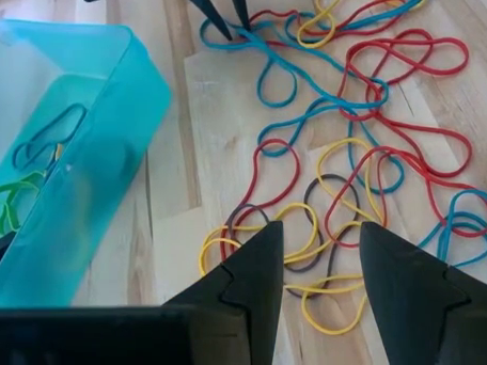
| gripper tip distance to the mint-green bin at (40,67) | 15.8 in |
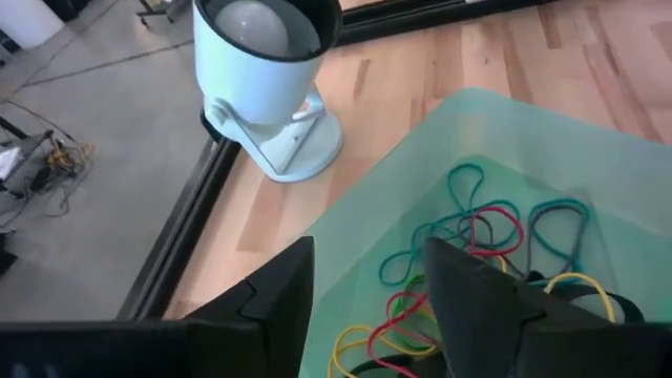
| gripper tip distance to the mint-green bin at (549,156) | 8.4 in |
